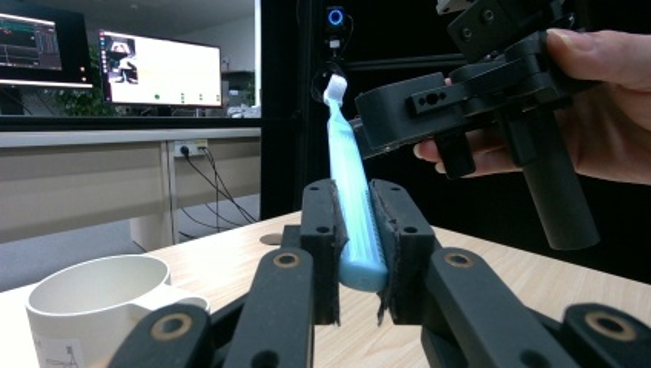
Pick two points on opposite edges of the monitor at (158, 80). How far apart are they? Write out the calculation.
Physical size: about 34.5 cm
Edge pixels: (157, 106), (162, 39)
Size in pixels = sqrt((162 - 157)^2 + (106 - 39)^2) = 67 px
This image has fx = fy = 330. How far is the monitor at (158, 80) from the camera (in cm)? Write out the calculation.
Distance = focal length * physical size / size in pixels = 330 * 34.5 / 67 = 169.9 cm
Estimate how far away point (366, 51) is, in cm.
134.0
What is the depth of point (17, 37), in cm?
147.1
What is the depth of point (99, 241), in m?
2.066
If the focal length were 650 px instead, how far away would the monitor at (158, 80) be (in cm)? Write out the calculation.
Distance = focal length * physical size / size in pixels = 650 * 34.5 / 67 = 334.7 cm
